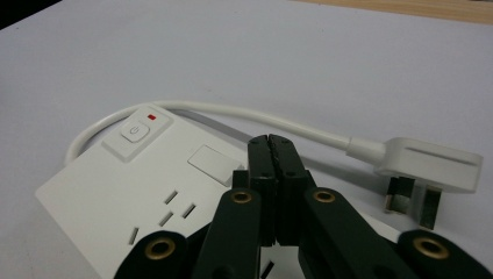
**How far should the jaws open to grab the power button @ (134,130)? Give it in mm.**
12 mm

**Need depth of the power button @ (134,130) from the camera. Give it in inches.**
6.0 in

